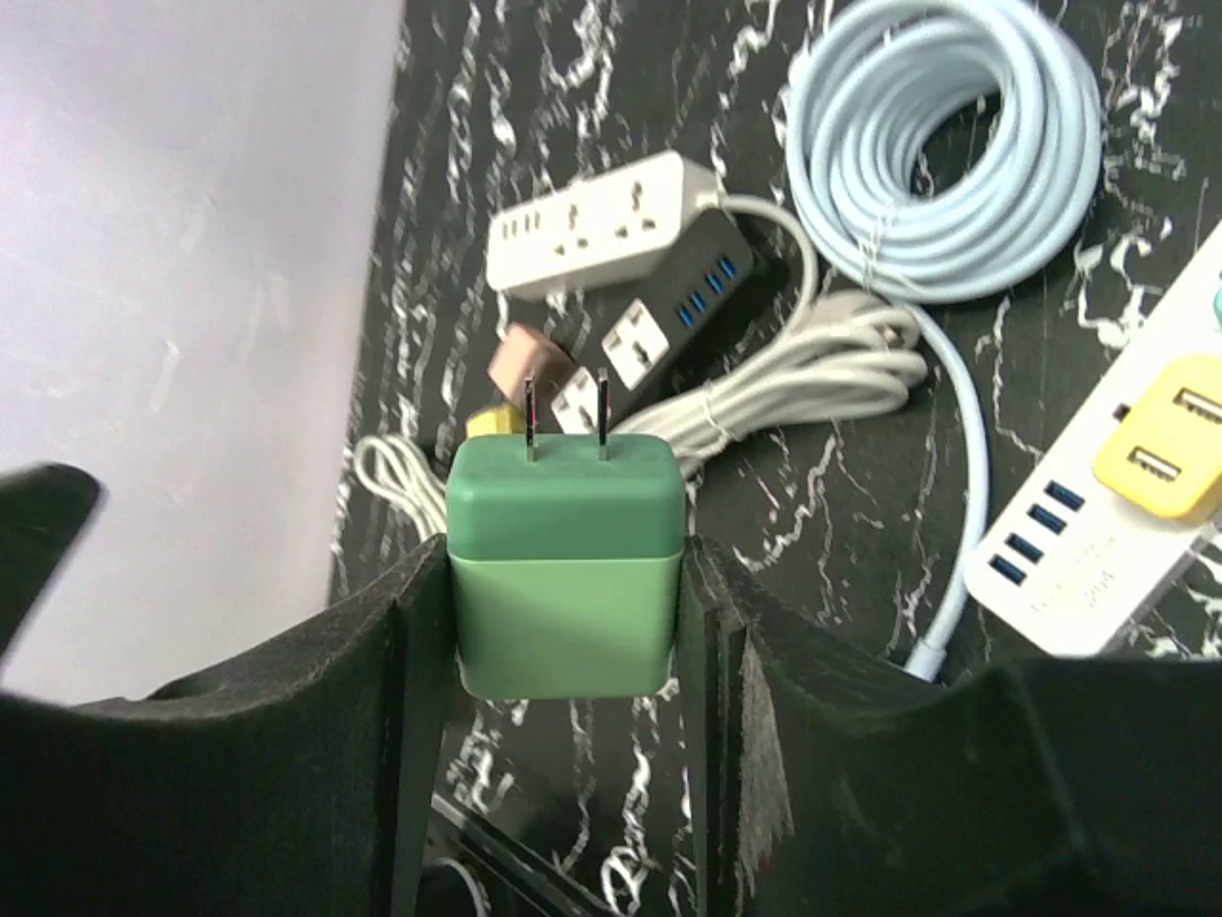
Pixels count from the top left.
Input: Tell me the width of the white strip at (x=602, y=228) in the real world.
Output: 60 mm.
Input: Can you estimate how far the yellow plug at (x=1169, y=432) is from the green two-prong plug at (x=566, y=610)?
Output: 167 mm.
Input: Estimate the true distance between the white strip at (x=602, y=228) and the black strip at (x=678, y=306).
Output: 77 mm.
